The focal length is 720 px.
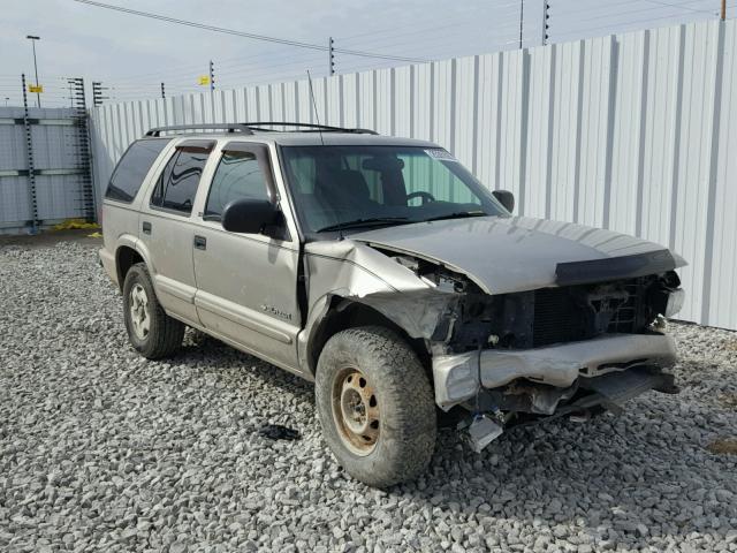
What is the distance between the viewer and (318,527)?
363 centimetres

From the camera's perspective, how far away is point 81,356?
6.72 metres

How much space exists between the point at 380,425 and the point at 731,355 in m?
4.16

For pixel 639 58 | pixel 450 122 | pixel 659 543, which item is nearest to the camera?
pixel 659 543

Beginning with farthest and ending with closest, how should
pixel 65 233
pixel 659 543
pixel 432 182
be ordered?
pixel 65 233
pixel 432 182
pixel 659 543

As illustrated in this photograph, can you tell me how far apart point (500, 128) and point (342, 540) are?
621 cm

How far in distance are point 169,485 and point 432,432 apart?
1.54 m

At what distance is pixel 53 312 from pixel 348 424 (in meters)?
5.85

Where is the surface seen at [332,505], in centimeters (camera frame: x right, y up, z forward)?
(-19, -121, 384)

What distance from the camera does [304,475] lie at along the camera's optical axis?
4168mm

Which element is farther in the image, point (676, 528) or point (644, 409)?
point (644, 409)

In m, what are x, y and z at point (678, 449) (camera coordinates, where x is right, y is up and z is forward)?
(1.95, -1.09, 4.54)

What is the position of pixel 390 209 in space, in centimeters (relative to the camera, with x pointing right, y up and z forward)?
(15, 44, 470)

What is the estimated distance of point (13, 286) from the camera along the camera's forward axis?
414 inches

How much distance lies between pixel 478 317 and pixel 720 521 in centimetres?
160

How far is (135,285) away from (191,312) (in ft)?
3.77

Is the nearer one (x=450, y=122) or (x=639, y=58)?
(x=639, y=58)

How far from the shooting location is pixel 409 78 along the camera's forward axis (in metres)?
9.51

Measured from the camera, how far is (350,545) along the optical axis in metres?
3.46

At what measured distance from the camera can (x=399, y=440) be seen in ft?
12.0

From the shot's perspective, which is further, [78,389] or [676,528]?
[78,389]

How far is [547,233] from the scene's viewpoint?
13.8 feet

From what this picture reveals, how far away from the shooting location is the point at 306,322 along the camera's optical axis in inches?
173
